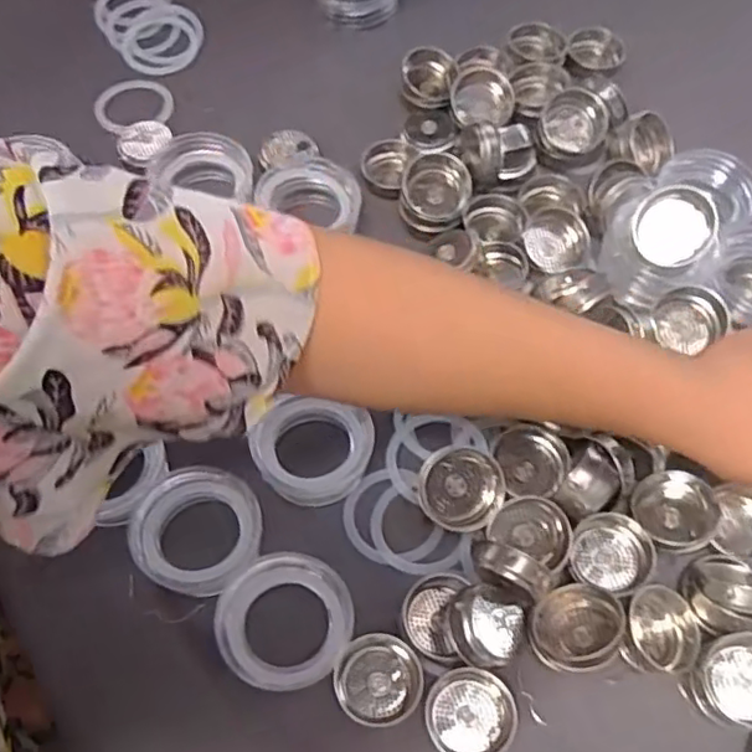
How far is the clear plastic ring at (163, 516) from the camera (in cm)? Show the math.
Opposite edges: (127, 533), (262, 533)
Physical size ≈ 7.5 cm
Size in the image = 262 - 127 = 135 px
Focal length ≈ 710 px
Distance = focal length × physical size / size in the image = 710 × 7.5 / 135 = 39.4 cm
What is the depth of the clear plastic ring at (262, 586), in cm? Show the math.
Opposite edges: (213, 622), (354, 622)
Physical size ≈ 7.5 cm
Size in the image = 354 - 213 = 141 px
Distance = focal length × physical size / size in the image = 710 × 7.5 / 141 = 37.8 cm
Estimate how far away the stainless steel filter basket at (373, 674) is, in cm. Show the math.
Opposite edges: (378, 633), (378, 727)
Physical size ≈ 4.9 cm
Size in the image = 727 - 633 = 94 px
Distance = focal length × physical size / size in the image = 710 × 4.9 / 94 = 37.0 cm
